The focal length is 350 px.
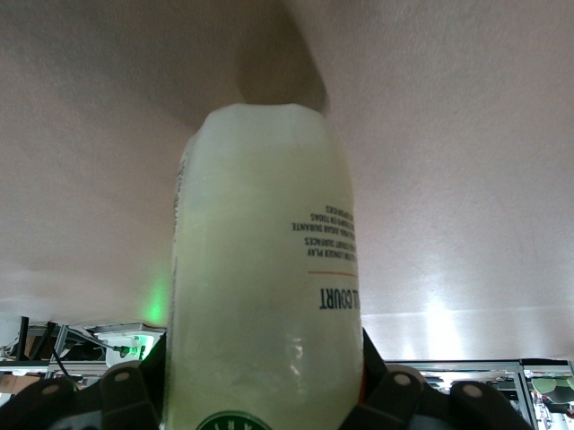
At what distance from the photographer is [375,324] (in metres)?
0.64

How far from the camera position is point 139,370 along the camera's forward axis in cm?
11.5

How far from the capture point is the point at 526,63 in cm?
13.9

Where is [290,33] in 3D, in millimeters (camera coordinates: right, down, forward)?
(0, -70, 130)

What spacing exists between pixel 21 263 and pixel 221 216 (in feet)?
1.23

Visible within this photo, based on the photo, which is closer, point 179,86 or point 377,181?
point 179,86

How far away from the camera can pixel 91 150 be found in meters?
0.20

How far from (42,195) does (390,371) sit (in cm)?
25.1

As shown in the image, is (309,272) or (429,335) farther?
(429,335)

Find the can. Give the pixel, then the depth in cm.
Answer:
(265, 269), 10.6 cm

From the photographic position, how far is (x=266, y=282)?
0.346ft

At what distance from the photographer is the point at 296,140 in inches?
4.71

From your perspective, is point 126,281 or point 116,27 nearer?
point 116,27

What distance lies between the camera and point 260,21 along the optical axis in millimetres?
126

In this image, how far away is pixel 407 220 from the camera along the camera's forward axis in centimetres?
26.4

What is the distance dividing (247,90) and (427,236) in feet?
0.66

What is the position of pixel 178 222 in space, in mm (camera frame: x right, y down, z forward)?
(-39, 1, 123)

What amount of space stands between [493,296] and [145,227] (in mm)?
430
